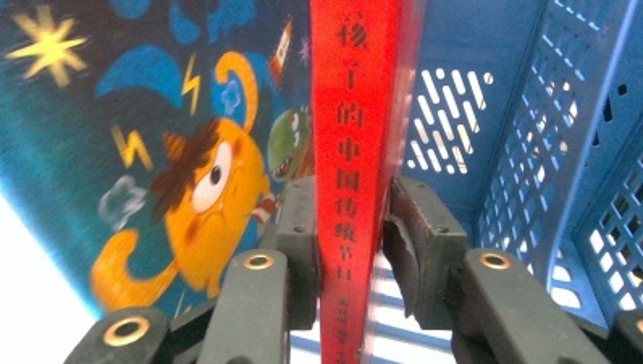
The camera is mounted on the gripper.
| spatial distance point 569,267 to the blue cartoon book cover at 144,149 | 30.5 centimetres |
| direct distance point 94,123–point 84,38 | 2.2 centimetres |
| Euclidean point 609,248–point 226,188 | 26.0 centimetres |
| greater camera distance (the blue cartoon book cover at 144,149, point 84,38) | The blue cartoon book cover at 144,149 |
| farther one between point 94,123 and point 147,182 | Point 147,182 |
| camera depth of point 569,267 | 27.1 centimetres |
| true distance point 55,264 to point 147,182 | 3.6 centimetres |
